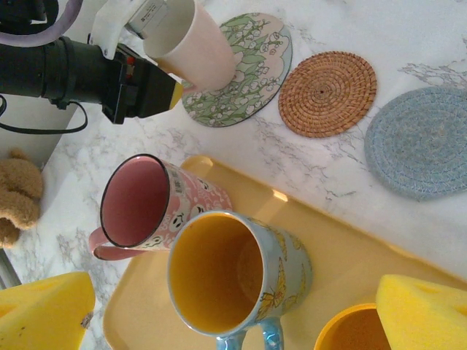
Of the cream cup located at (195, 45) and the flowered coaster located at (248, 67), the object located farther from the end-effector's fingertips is the flowered coaster.
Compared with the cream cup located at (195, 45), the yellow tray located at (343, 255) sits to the right in the photo.
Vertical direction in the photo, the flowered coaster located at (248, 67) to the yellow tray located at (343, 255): down.
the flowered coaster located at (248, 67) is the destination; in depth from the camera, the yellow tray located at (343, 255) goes farther
